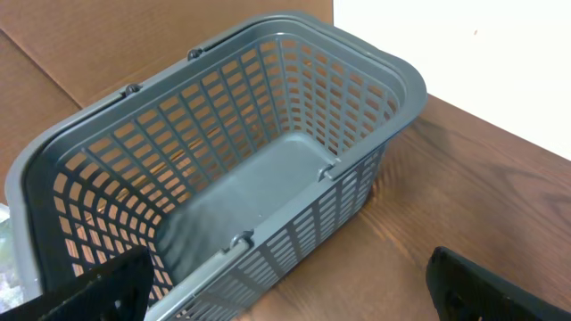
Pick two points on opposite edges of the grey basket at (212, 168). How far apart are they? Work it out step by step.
True span ~ 41.9 cm
Edge pixels: (25, 287), (415, 71)
Apparent span = sqrt((415 - 25)**2 + (287 - 71)**2) = 446 px
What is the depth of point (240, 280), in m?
0.317
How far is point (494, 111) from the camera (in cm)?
58.1
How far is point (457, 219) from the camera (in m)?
0.496
